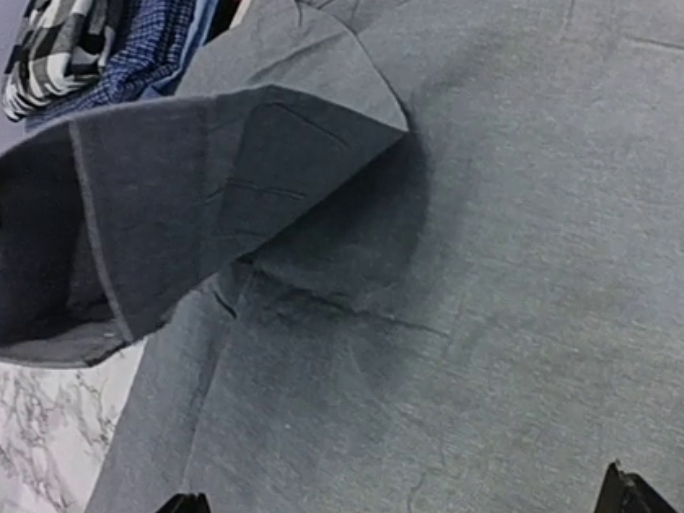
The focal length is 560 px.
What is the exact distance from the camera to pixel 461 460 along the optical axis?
22.0 cm

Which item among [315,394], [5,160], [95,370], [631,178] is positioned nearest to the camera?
[5,160]

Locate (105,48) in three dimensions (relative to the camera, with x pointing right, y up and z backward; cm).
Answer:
(-20.2, 17.2, -42.1)

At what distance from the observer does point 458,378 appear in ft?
0.763

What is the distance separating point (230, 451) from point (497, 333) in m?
0.169

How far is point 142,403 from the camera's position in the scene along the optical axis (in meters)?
0.373

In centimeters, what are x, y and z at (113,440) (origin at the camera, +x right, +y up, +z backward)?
(-17.4, -13.9, -38.6)

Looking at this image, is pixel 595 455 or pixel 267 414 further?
pixel 267 414

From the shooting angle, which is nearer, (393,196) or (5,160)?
(5,160)

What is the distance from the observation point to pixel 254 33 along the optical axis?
0.363 meters

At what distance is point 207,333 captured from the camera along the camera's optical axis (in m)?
0.345

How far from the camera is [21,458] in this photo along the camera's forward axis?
1.598 feet

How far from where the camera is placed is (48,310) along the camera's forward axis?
163 mm

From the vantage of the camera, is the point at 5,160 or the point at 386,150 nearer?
the point at 5,160

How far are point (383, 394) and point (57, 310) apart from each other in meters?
0.148

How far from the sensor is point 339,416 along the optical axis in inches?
10.37

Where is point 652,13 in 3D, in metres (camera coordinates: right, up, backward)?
(0.147, 0.117, -0.223)

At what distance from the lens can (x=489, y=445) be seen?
21.5 cm

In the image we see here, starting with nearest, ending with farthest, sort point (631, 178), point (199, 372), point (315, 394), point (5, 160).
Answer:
1. point (5, 160)
2. point (631, 178)
3. point (315, 394)
4. point (199, 372)

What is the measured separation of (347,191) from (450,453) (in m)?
0.146

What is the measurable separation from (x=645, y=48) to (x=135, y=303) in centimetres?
24.0

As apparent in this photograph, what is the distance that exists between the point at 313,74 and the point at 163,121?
0.202m

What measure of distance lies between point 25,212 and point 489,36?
23.4 centimetres
